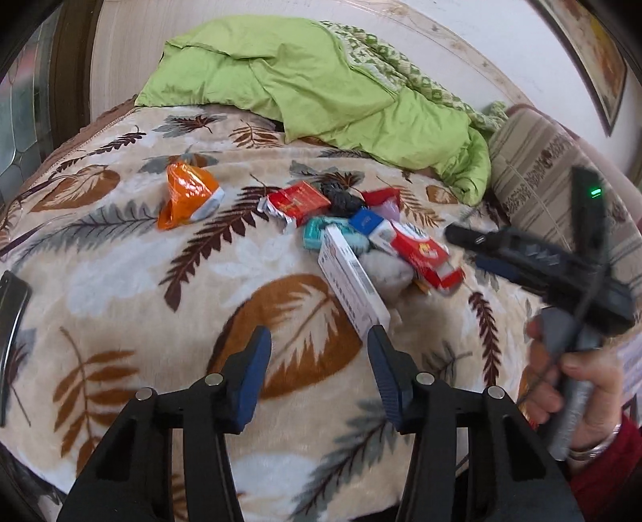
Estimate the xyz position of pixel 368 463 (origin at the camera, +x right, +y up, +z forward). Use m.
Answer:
(0.038, -0.155, 0.148)

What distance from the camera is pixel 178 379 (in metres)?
0.146

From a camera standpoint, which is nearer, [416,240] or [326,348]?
[326,348]

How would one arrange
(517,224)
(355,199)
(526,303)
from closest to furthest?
(355,199) < (526,303) < (517,224)

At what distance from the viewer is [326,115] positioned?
0.493 metres

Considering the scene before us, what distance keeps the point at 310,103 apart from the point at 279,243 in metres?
0.388

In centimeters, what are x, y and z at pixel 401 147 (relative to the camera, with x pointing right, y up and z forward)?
(21.9, 32.3, 58.6)

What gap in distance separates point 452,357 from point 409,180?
480 millimetres

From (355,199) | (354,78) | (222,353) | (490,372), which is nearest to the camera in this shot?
(222,353)

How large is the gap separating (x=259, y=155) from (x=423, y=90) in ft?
2.134

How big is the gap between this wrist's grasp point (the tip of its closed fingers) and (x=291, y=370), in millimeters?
74

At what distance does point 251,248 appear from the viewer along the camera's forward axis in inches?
10.17

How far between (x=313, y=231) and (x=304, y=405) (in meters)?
0.185

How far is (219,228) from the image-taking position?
25.8 centimetres

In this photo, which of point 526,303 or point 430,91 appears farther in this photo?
point 430,91

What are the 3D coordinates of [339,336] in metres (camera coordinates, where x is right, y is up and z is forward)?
(0.018, -0.063, 0.219)

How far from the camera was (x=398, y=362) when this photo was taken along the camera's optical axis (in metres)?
0.086

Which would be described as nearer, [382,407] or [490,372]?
[382,407]

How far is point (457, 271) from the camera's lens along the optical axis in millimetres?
227

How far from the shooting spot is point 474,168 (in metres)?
0.607

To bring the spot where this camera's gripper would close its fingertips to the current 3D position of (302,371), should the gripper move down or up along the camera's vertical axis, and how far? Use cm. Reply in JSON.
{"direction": "down", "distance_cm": 4.8}

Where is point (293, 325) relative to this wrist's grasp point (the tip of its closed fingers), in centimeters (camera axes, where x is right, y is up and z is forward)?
(-2.3, -1.6, 8.1)

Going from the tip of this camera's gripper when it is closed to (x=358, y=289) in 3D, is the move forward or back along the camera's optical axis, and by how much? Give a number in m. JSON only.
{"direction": "forward", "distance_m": 0.076}

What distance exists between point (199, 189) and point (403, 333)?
26.3 centimetres

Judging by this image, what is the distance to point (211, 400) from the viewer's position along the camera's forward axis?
62 millimetres

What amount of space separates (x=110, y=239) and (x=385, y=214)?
332mm

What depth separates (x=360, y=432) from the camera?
16.3cm
